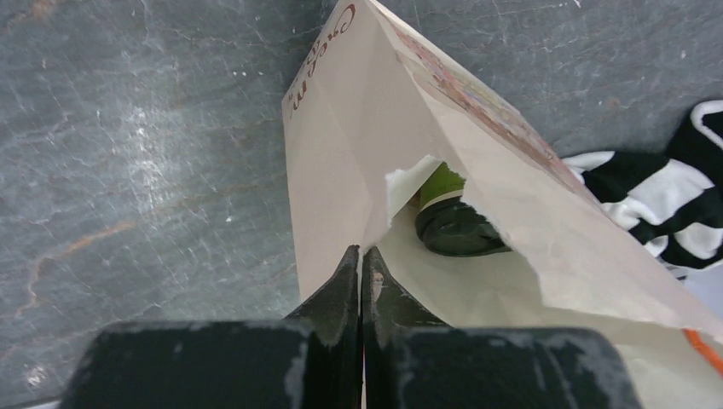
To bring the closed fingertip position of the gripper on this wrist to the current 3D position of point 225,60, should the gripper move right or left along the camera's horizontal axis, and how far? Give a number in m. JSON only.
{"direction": "left", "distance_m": 0.114}

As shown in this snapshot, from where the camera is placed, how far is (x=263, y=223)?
0.359 meters

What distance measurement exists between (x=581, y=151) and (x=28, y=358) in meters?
0.634

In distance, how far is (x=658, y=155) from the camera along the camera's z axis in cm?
49.7

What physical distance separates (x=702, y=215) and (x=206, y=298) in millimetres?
626

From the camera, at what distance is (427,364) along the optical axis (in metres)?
0.032

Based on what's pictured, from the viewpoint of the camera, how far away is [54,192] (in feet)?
0.951

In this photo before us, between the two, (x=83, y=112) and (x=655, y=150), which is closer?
(x=83, y=112)

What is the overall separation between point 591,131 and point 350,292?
1.604ft

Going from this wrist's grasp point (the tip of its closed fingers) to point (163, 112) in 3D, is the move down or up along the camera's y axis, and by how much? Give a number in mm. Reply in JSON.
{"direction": "up", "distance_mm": 94}

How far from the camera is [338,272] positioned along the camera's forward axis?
0.360 feet

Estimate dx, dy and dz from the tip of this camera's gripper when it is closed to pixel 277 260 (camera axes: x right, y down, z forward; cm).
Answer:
(-9.0, 3.7, 22.9)

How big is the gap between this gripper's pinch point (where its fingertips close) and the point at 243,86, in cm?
22.7

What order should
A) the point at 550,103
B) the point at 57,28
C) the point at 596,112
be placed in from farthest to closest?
the point at 596,112
the point at 550,103
the point at 57,28

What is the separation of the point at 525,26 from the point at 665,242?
14.23 inches

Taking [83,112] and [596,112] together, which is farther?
[596,112]

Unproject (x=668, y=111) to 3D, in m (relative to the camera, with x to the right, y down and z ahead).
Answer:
(0.420, -0.132, 0.509)

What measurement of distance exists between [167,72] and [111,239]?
0.494ft

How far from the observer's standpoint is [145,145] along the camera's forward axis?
30.1 cm

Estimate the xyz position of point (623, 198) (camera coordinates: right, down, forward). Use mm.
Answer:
(329, -9, 470)

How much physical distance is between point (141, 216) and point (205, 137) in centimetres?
8.9

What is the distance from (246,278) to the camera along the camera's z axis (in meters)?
0.373

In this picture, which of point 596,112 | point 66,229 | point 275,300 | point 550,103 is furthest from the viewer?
point 596,112

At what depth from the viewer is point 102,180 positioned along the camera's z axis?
0.979 feet

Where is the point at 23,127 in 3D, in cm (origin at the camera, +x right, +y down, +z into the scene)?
(-25.4, -5.8, 27.0)

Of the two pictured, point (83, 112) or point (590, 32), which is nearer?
point (83, 112)

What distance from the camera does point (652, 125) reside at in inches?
19.95
